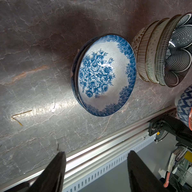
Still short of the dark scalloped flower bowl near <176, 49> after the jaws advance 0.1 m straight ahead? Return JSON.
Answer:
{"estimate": true}
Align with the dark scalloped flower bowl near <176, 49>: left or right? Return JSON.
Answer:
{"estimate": "right"}
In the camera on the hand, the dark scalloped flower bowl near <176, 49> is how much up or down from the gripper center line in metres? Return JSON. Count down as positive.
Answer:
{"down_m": -0.065}
